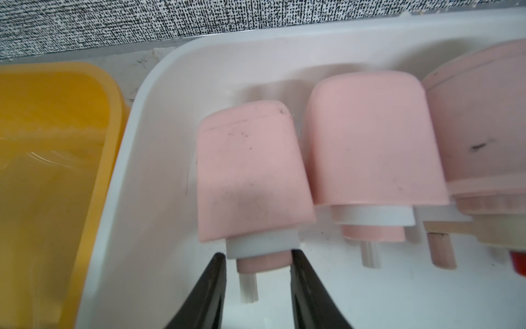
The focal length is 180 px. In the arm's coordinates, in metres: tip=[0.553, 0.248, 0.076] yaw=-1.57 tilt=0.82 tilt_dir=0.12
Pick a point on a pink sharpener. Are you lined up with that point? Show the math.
Pink sharpener: pixel (369, 144)
Spot straight below the gripper: (257, 264)
Offset right in the picture ≈ 0.055 m
Offset up in the picture ≈ 0.051 m
Picture right, in the arm's axes = (cos(yaw), sin(yaw)) = (cos(-1.57), sin(-1.57)) = (0.001, -1.000)
Picture up, in the arm's axes = (-sin(yaw), cos(yaw)) = (1.000, 0.001)
Move = offset right × picture right + offset up × picture up = 0.055 × (0.001, -1.000) + 0.051 × (1.000, 0.001) = (0.051, -0.055) m
Goal = tip + move = (0.553, 0.248) + (0.051, -0.055) = (0.604, 0.193) m
Distance to move = √(0.051² + (-0.055)²) = 0.075 m
Lined up (within 0.02 m)? 0.075 ≥ 0.02, so no
